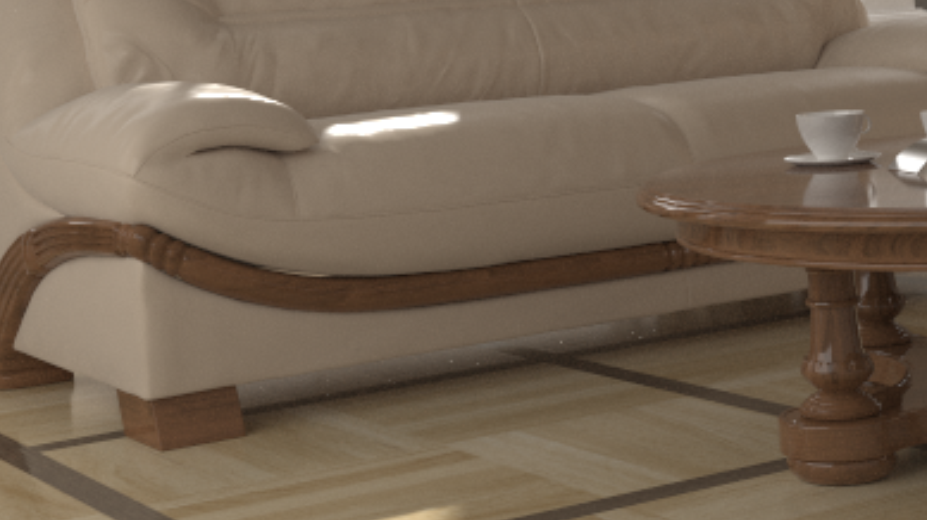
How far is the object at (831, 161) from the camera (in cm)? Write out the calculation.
Edges: (784, 162), (878, 157)
True span: about 14.4 cm
Apparent span = sqrt((878 - 784)^2 + (162 - 157)^2) = 94 px
Focal length: about 2110 px
Distance from the camera = focal length * true span / apparent span = 2110 * 14.4 / 94 = 323.2 cm
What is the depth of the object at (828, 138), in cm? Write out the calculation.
Edges: (796, 125), (869, 125)
True span: about 11.2 cm
Apparent span = 869 - 796 = 73 px
Distance from the camera = focal length * true span / apparent span = 2110 * 11.2 / 73 = 323.7 cm
